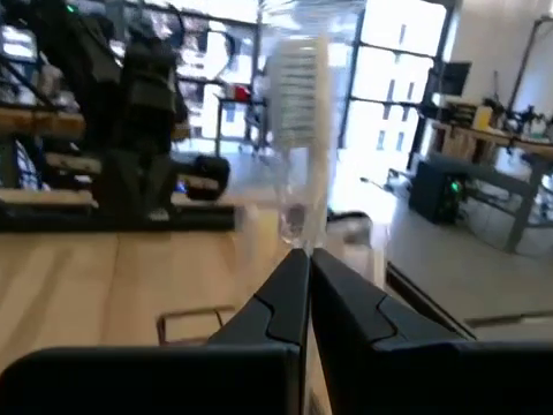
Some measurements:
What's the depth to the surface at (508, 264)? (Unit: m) Seen from the camera, the surface at (508, 264) lies at a depth of 2.548 m.
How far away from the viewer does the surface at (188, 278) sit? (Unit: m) The surface at (188, 278) has a depth from the camera of 0.462 m.
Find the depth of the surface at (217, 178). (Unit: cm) The surface at (217, 178) lies at roughly 42.9 cm from the camera.
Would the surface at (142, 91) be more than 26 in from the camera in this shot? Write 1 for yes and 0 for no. 0
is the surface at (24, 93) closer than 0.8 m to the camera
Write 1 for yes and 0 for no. 0
